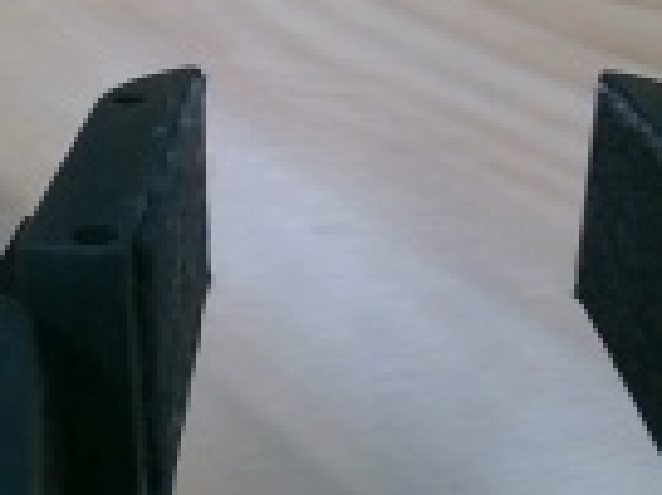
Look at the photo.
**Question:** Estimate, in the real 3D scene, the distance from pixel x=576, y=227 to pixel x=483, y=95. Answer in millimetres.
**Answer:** 28 mm

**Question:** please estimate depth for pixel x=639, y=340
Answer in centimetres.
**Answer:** 9.6 cm

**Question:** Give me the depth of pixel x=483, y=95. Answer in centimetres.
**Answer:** 17.6 cm

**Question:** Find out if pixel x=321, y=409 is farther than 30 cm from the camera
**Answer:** Nope

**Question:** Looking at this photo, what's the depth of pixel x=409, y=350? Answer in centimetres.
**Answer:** 15.2 cm

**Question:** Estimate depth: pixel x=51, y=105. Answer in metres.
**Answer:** 0.170 m

